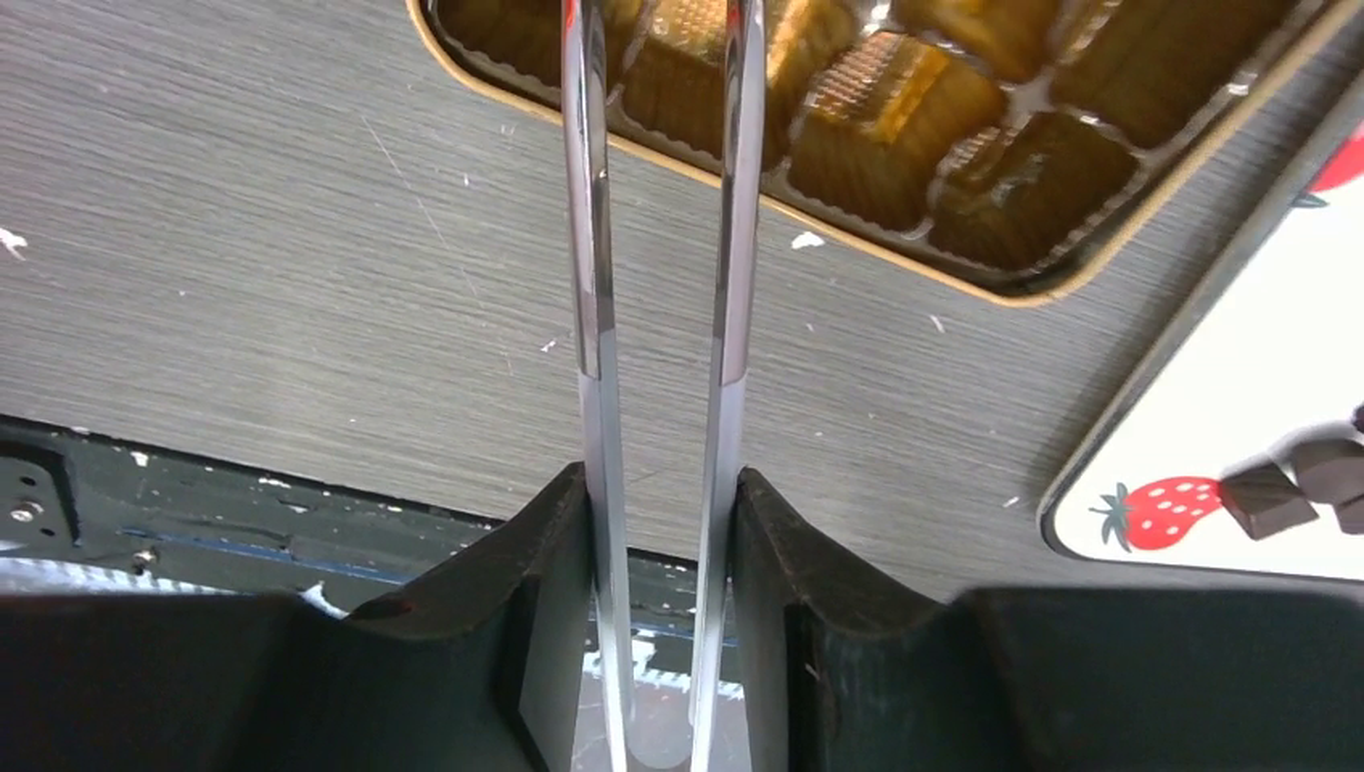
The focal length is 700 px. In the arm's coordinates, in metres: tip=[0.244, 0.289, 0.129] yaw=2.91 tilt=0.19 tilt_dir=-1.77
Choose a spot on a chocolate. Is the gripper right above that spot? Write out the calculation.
Chocolate: at (1266, 502)
Going straight down, the gripper lands at: (665, 233)
Error right in the image ≈ 0.265 m
Error up in the image ≈ -0.120 m
Image right, in the arm's axes = (cos(yaw), sin(yaw)) = (cos(2.91), sin(2.91)) = (-0.973, 0.230)
Image up, in the arm's axes = (-sin(yaw), cos(yaw)) = (-0.230, -0.973)
Move = error right × image right + error up × image up = 0.265 × (-0.973, 0.230) + (-0.120) × (-0.230, -0.973) = (-0.230, 0.178) m
New position = tip + move = (0.244, 0.289) + (-0.230, 0.178) = (0.014, 0.467) m
Distance to move = √((-0.230)² + 0.178²) = 0.291 m
Lined up (within 0.02 m)? 0.291 ≥ 0.02, so no
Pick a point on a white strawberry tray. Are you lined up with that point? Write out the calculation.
White strawberry tray: at (1247, 381)
Going straight down, the gripper lands at: (665, 233)
Error right in the image ≈ 0.239 m
Error up in the image ≈ -0.066 m
Image right, in the arm's axes = (cos(yaw), sin(yaw)) = (cos(2.91), sin(2.91)) = (-0.973, 0.230)
Image up, in the arm's axes = (-sin(yaw), cos(yaw)) = (-0.230, -0.973)
Move = error right × image right + error up × image up = 0.239 × (-0.973, 0.230) + (-0.066) × (-0.230, -0.973) = (-0.217, 0.119) m
New position = tip + move = (0.244, 0.289) + (-0.217, 0.119) = (0.027, 0.408) m
Distance to move = √((-0.217)² + 0.119²) = 0.247 m
Lined up (within 0.02 m)? 0.247 ≥ 0.02, so no
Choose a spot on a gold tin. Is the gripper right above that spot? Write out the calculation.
Gold tin: at (991, 127)
Going straight down, the gripper lands at: (665, 233)
Error right in the image ≈ 0.079 m
Error up in the image ≈ 0.054 m
Image right, in the arm's axes = (cos(yaw), sin(yaw)) = (cos(2.91), sin(2.91)) = (-0.973, 0.230)
Image up, in the arm's axes = (-sin(yaw), cos(yaw)) = (-0.230, -0.973)
Move = error right × image right + error up × image up = 0.079 × (-0.973, 0.230) + 0.054 × (-0.230, -0.973) = (-0.089, -0.034) m
New position = tip + move = (0.244, 0.289) + (-0.089, -0.034) = (0.155, 0.255) m
Distance to move = √((-0.089)² + (-0.034)²) = 0.095 m
Lined up (within 0.02 m)? 0.095 ≥ 0.02, so no
